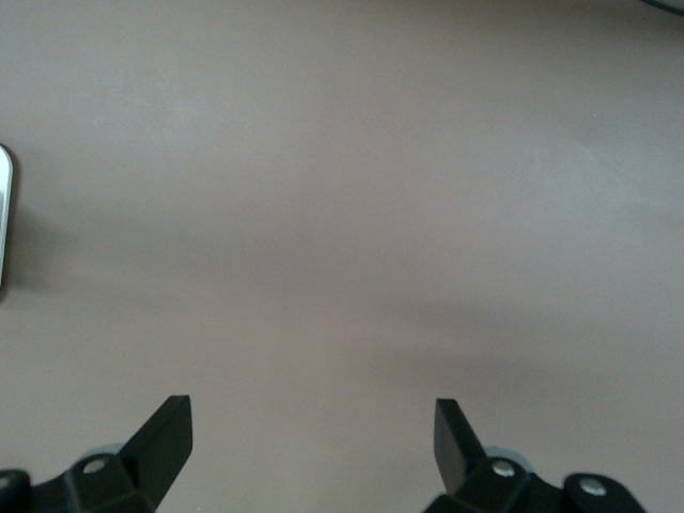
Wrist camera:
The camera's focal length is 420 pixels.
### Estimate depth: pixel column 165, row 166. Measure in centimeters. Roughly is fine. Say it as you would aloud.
fifty-three centimetres

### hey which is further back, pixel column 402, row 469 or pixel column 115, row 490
pixel column 402, row 469

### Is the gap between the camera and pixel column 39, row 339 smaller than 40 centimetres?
no

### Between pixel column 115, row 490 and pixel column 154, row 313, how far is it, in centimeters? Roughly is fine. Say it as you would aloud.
fifty centimetres

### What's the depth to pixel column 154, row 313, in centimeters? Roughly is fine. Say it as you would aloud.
fifty-six centimetres

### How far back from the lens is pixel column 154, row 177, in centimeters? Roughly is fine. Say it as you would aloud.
fifty-three centimetres

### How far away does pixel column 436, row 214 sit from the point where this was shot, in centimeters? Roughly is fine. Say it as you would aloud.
fifty-five centimetres

